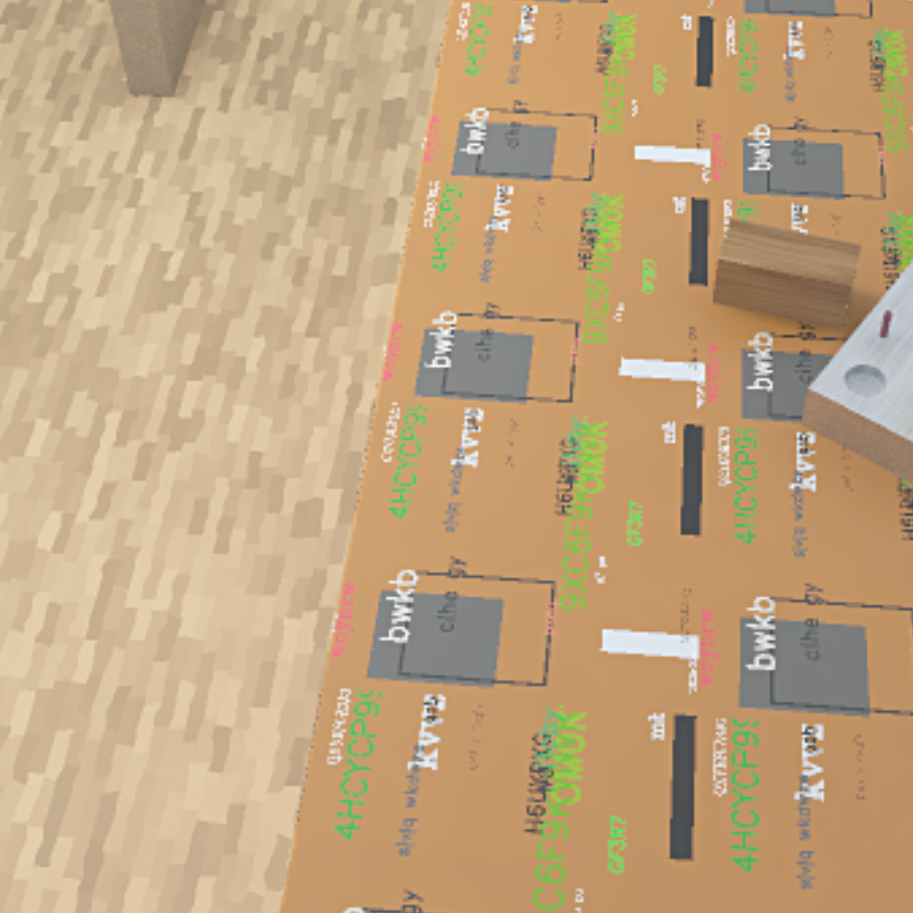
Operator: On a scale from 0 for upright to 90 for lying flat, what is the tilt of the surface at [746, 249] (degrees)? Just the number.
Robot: 88
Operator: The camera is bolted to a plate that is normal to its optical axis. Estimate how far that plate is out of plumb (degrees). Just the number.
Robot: 52
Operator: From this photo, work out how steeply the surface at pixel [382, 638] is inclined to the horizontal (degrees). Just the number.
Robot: 0
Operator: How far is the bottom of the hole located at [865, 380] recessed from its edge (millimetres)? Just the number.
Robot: 7
